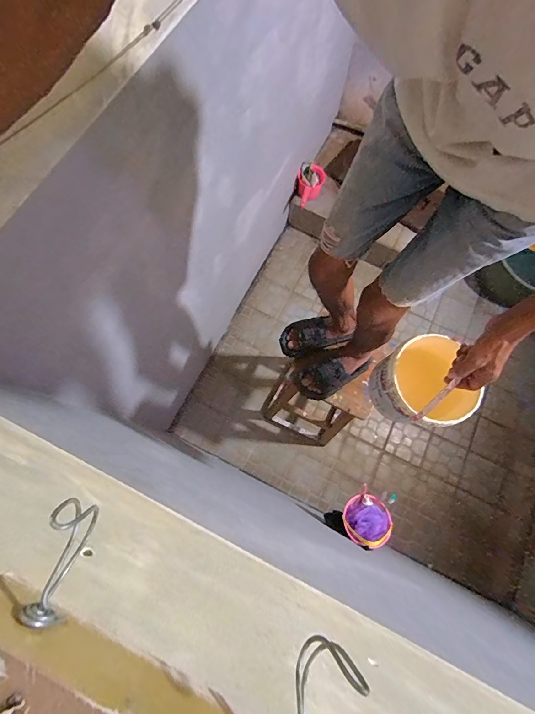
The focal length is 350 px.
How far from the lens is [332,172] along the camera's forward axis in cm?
214.6

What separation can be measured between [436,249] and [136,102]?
23.74 inches

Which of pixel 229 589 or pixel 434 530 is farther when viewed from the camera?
pixel 434 530

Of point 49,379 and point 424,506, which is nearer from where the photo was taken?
point 49,379

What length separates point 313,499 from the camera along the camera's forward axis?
1699mm

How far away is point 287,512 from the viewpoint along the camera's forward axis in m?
1.61

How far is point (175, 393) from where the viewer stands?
65.30 inches

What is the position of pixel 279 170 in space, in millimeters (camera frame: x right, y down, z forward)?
(52, -829, 1543)

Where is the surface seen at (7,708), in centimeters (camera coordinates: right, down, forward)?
(-7.2, 9.7, 9.6)

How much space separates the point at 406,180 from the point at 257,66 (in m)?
0.72

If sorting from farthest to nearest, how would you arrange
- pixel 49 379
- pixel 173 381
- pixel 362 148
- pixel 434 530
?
pixel 434 530
pixel 173 381
pixel 49 379
pixel 362 148

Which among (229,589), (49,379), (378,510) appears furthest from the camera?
(378,510)

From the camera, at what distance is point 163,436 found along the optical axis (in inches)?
67.86

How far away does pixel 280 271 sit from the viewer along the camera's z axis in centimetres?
208.0

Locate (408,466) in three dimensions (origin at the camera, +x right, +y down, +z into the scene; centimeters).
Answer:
(73.9, 57.4, 182.2)

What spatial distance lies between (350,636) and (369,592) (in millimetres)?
1525

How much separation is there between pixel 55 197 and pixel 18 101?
0.29 m

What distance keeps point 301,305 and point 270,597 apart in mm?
1808

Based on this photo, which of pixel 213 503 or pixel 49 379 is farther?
pixel 213 503

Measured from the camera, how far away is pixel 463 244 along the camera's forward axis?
0.54 m

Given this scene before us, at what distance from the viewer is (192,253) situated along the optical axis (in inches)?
44.90

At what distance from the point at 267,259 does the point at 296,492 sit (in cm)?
131.2

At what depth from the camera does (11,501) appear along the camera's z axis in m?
0.23
